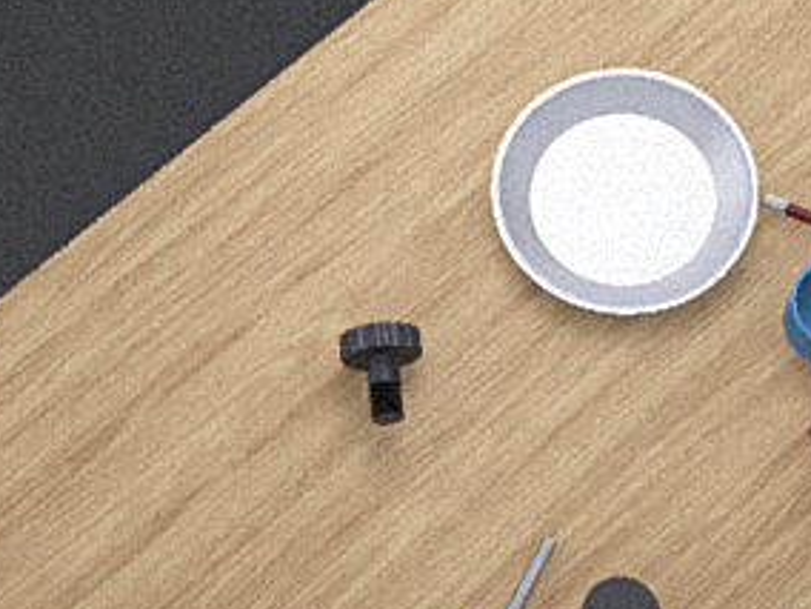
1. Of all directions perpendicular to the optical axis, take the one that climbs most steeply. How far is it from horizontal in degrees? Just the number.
20
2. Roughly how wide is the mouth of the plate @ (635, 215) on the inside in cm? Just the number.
15.4
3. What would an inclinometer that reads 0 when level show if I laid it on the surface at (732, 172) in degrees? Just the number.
35
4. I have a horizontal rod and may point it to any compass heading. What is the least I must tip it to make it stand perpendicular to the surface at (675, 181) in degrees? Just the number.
90
